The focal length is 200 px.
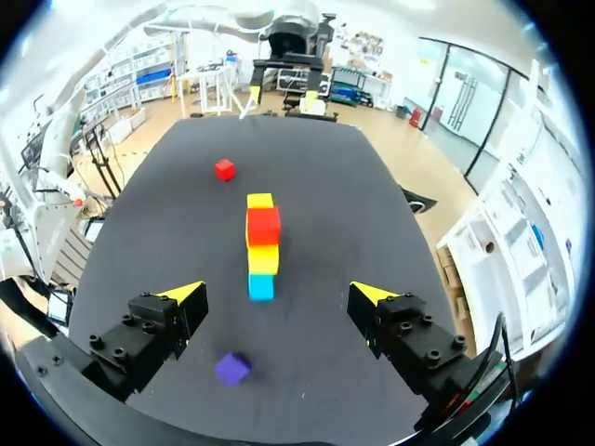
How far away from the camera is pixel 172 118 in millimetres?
2383

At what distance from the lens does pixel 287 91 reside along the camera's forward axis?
10.562 ft

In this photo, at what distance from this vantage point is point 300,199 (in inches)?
14.70

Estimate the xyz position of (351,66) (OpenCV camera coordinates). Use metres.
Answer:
(1.451, -3.246, 3.144)

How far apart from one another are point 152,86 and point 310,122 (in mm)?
4567

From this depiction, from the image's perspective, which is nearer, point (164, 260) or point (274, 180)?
point (164, 260)

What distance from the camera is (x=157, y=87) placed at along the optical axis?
2948 mm

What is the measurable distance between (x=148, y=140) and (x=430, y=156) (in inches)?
164.92

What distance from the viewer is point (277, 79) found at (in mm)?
3052

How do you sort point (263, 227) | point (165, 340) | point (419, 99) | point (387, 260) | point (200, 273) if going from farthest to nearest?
1. point (419, 99)
2. point (387, 260)
3. point (200, 273)
4. point (263, 227)
5. point (165, 340)

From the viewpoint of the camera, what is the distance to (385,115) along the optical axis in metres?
3.390

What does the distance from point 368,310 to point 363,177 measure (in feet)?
1.376

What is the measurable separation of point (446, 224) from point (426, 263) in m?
1.808

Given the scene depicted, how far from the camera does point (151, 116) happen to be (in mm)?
2503

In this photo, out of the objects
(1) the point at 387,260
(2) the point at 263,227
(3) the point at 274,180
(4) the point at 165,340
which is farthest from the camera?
(3) the point at 274,180

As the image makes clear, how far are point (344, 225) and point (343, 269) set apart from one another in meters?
0.089

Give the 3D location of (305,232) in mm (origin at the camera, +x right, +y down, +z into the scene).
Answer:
(34, 27, 324)

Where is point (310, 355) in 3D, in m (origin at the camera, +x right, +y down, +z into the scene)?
(0.032, 0.173, 0.199)

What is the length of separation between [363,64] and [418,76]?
4.896 feet

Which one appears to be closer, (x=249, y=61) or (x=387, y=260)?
(x=387, y=260)

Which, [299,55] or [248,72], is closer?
[299,55]

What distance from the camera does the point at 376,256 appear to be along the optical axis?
0.303m

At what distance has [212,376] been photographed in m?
0.166
